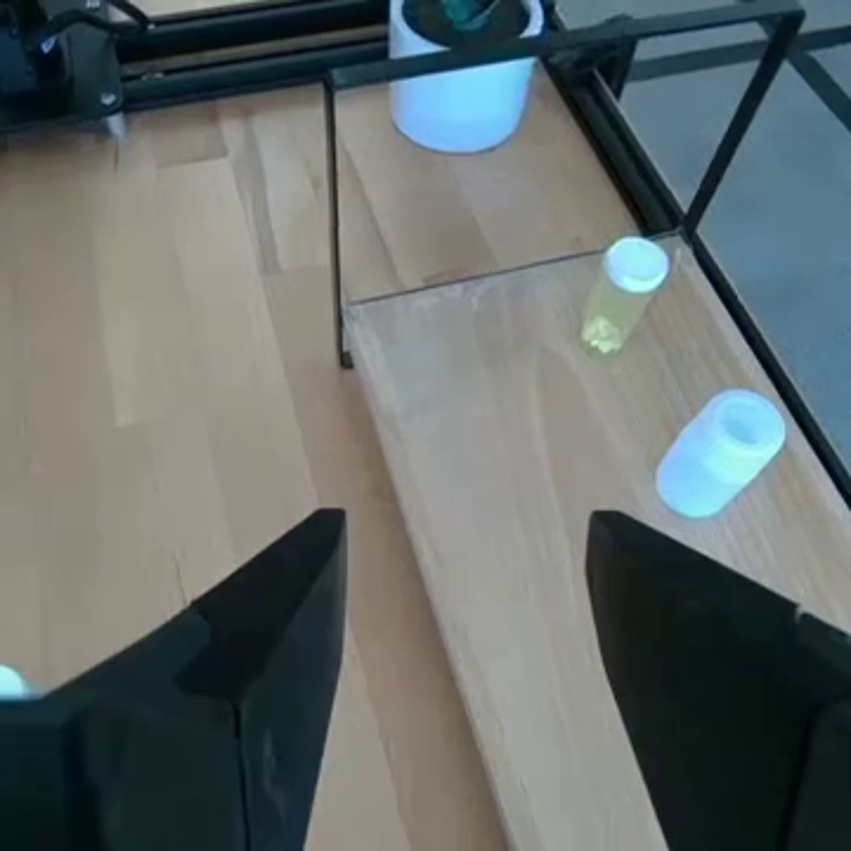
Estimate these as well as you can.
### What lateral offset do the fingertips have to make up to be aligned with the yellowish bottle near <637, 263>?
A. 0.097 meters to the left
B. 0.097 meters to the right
B

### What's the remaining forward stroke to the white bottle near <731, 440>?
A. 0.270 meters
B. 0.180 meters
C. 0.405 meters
B

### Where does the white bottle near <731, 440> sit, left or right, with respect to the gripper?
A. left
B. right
B

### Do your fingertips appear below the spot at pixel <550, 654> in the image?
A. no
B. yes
A

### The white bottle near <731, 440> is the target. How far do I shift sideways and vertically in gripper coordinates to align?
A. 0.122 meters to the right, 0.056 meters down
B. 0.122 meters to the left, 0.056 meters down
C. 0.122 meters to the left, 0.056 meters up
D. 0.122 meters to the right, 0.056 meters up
A

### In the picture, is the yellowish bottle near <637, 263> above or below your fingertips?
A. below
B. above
B

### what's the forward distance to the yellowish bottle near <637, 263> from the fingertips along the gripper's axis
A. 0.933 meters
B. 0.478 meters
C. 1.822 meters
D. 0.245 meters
D

